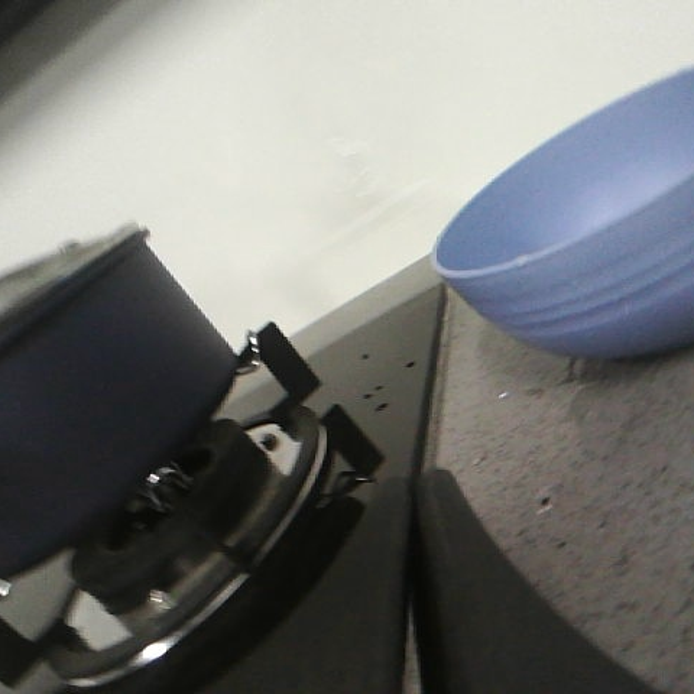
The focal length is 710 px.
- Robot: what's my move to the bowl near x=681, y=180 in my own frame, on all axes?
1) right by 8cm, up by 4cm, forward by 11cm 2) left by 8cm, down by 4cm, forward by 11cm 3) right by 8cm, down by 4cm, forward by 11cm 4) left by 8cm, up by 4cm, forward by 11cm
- 1)
